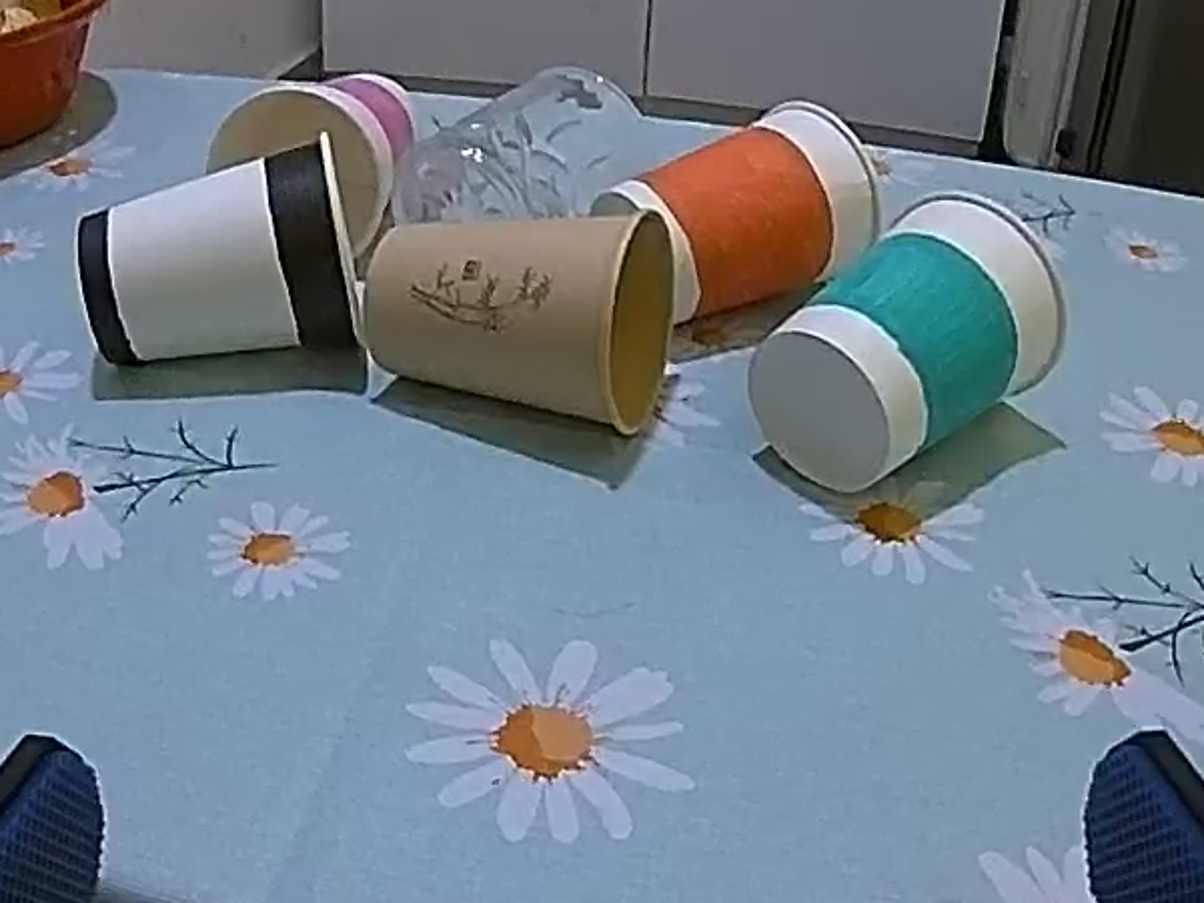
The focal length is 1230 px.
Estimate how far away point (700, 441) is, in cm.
39.3
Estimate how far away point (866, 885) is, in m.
0.25
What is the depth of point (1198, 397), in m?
0.43
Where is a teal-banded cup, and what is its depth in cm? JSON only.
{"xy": [938, 325], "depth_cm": 35.5}
